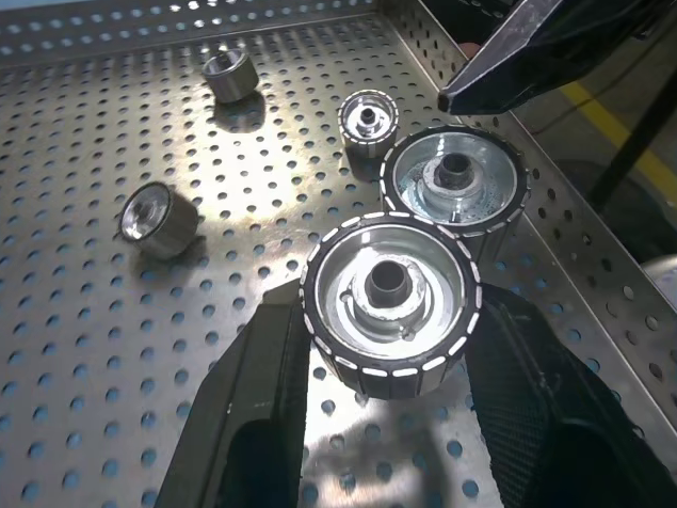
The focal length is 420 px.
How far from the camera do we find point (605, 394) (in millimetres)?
65

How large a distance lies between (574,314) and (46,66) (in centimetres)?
43.4

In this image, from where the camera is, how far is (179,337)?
0.666 ft

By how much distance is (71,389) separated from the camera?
7.49 inches

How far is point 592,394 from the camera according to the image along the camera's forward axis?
6.5cm

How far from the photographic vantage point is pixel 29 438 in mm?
179

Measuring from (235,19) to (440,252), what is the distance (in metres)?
0.363

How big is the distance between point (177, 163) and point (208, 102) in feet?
0.216

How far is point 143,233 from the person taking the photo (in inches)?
8.74

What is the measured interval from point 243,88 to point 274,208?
0.109 meters

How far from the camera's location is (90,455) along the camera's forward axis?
0.174 metres

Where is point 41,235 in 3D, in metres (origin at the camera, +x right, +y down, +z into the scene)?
(-0.178, -0.011, 0.247)

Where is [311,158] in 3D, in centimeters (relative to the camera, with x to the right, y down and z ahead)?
(-1.7, -6.3, 27.5)

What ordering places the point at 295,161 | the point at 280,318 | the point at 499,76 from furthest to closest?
the point at 295,161, the point at 499,76, the point at 280,318

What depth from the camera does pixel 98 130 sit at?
0.298 metres

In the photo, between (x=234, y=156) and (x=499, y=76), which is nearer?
(x=499, y=76)

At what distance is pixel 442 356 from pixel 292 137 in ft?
0.764

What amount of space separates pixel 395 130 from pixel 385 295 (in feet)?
0.621

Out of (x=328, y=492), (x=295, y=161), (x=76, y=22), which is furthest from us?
(x=76, y=22)

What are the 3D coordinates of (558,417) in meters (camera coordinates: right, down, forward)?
(0.033, 0.025, 0.062)

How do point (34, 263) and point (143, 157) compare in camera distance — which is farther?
point (143, 157)

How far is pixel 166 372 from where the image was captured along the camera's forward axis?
0.632 ft

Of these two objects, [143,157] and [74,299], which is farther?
[143,157]
